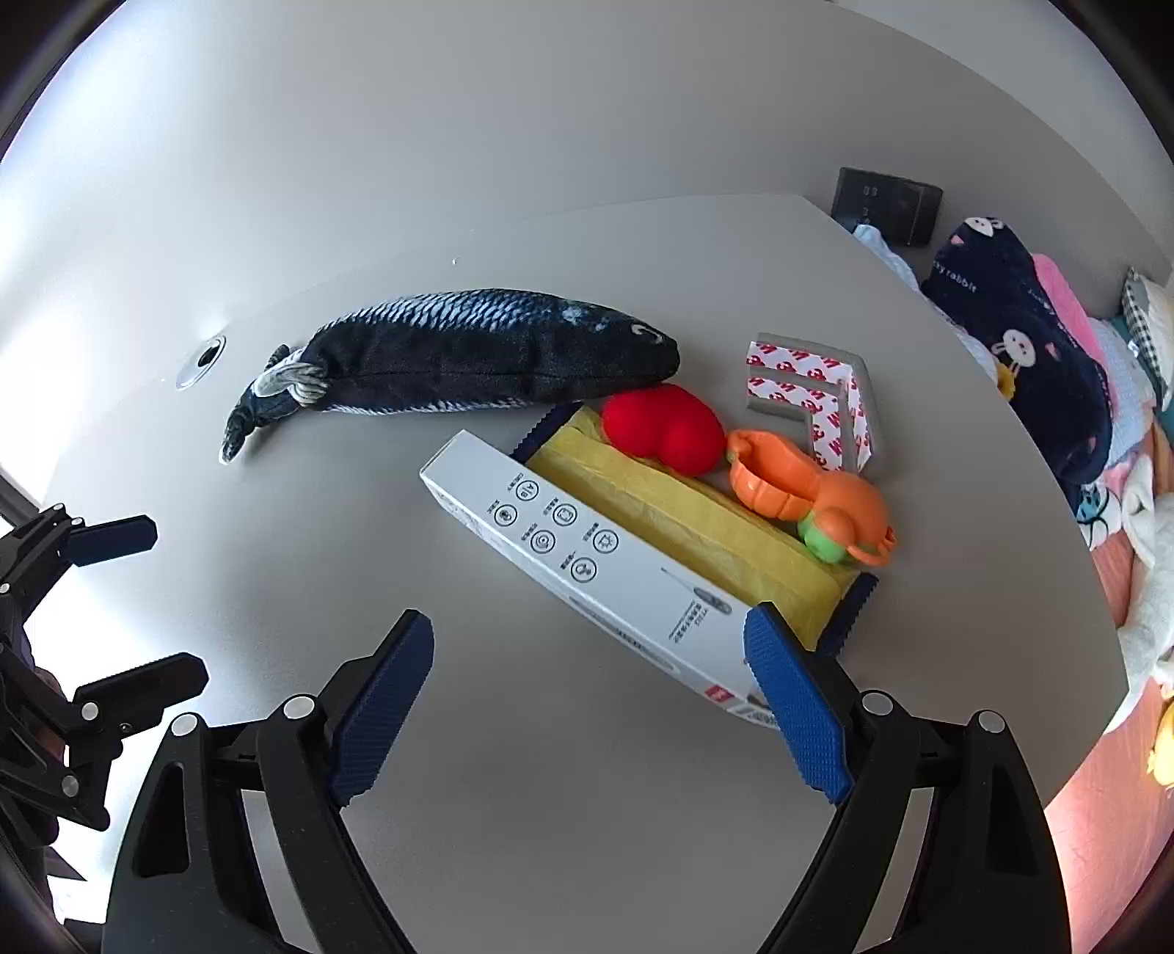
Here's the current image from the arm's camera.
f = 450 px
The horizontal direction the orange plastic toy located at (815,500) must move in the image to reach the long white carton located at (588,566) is left.
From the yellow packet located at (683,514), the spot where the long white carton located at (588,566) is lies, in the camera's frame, 33 mm left, 16 mm down and 14 mm back.
